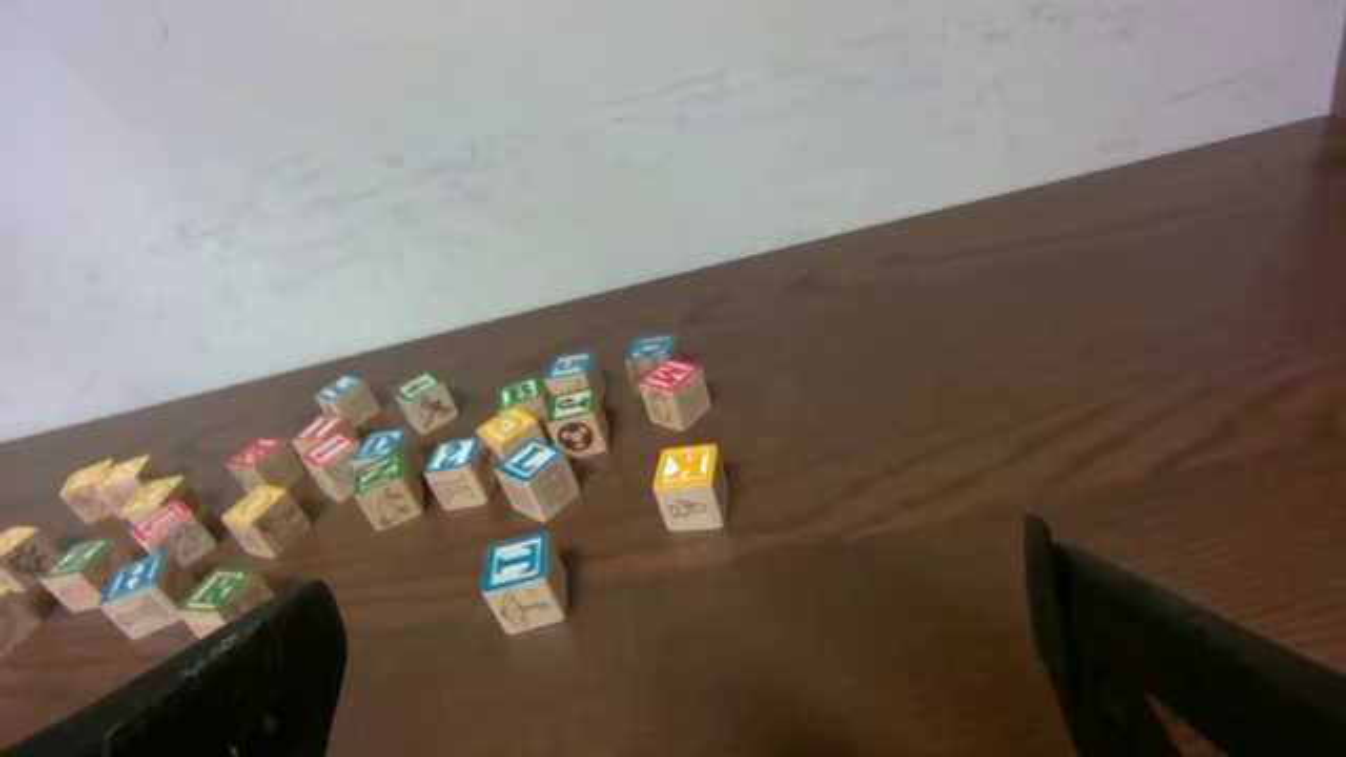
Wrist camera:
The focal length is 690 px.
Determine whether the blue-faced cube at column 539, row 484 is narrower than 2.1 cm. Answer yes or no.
No
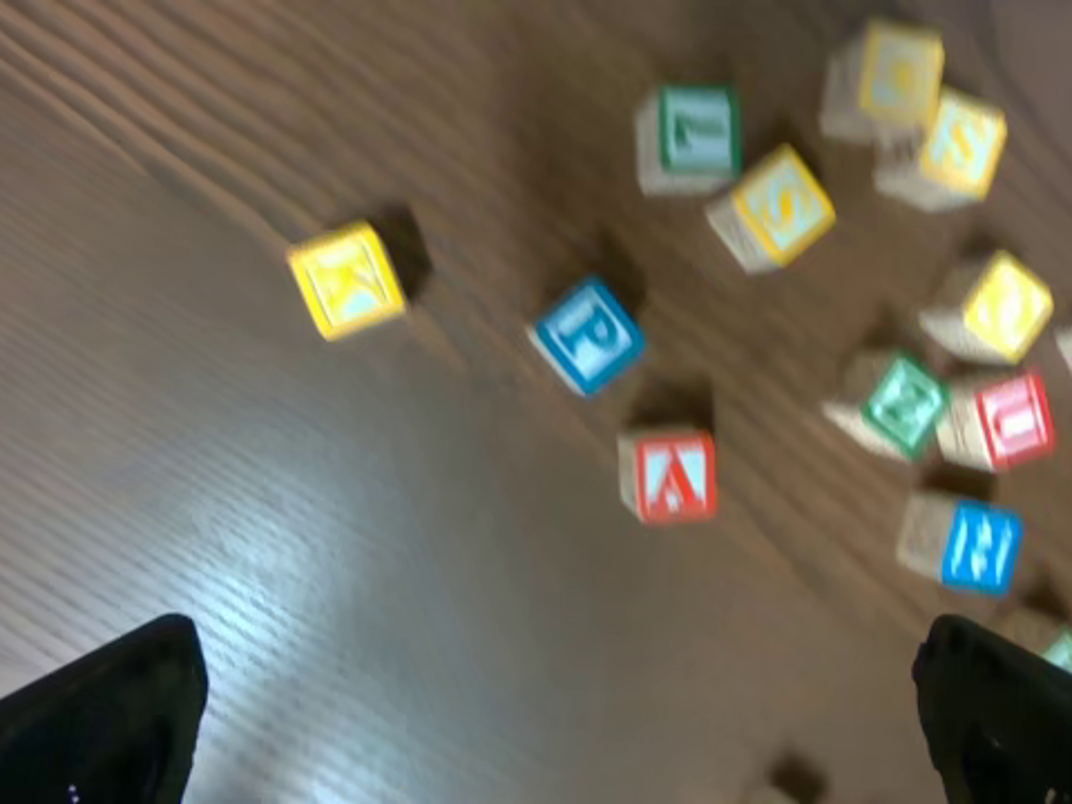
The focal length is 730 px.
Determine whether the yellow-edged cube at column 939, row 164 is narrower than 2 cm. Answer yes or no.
No
